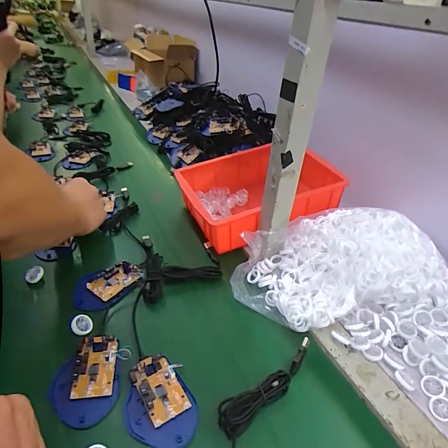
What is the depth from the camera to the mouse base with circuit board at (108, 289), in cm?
50.8
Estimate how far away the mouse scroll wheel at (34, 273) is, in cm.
51.2
